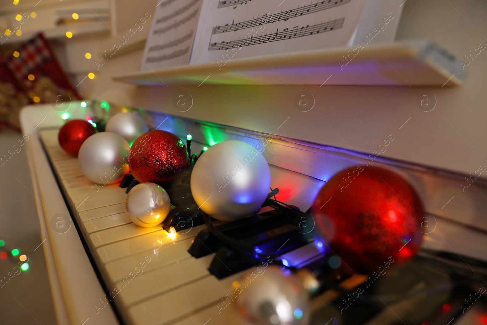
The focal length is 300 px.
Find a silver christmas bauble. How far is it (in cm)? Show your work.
Position in the image: (231, 180)
Opposite edges: (201, 207), (262, 147)
Span in the image = sqrt((262 - 201)^2 + (207 - 147)^2) = 86 px
True span ≈ 6.5 cm
Distance from the camera = focal length * true span / span in the image = 300 * 6.5 / 86 = 22.7 cm
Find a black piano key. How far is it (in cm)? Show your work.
Position in the image: (237, 231)
Opposite edges: (188, 250), (293, 219)
Span in the image = sqrt((293 - 188)^2 + (250 - 219)^2) = 109 px
True span ≈ 8.1 cm
Distance from the camera = focal length * true span / span in the image = 300 * 8.1 / 109 = 22.3 cm
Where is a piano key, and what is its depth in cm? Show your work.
Position in the image: (142, 243)
Opposite edges: (97, 255), (205, 227)
Span in the image = sqrt((205 - 97)^2 + (255 - 227)^2) = 112 px
True span ≈ 8.4 cm
Distance from the camera = focal length * true span / span in the image = 300 * 8.4 / 112 = 22.5 cm
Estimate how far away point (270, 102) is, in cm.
29.3
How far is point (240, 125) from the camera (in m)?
0.320
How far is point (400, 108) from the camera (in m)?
0.204
